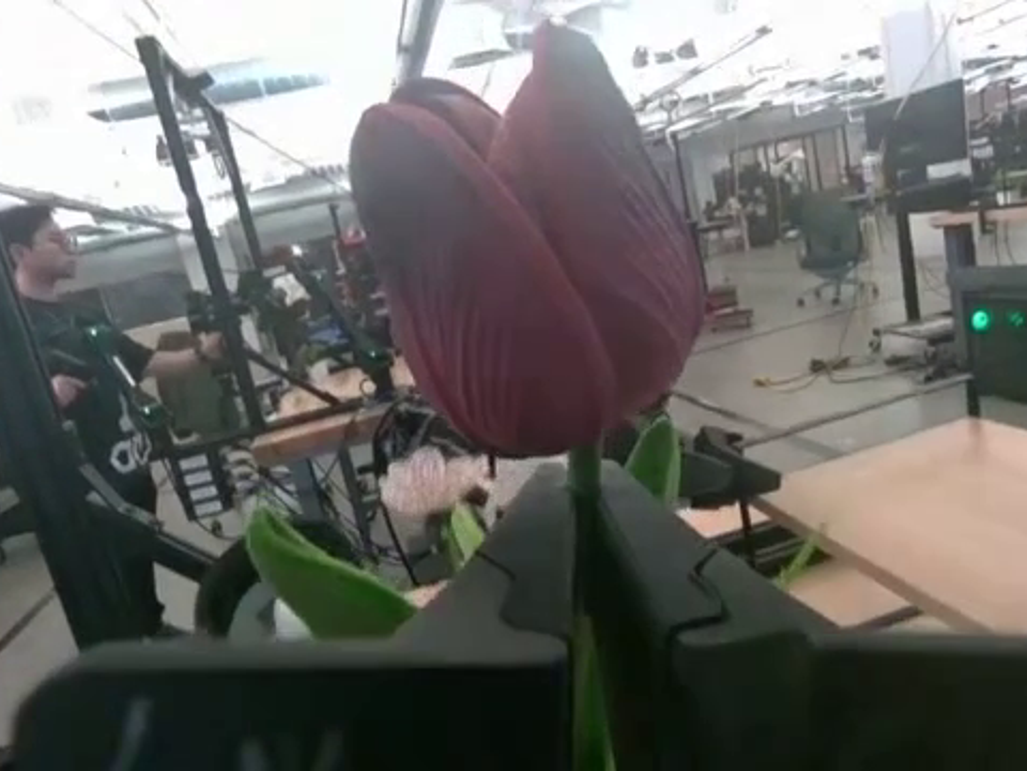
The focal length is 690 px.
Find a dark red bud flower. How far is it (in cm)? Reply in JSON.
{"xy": [523, 223], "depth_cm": 8.3}
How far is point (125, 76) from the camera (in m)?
4.051
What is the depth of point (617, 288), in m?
0.086
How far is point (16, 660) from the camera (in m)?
2.547
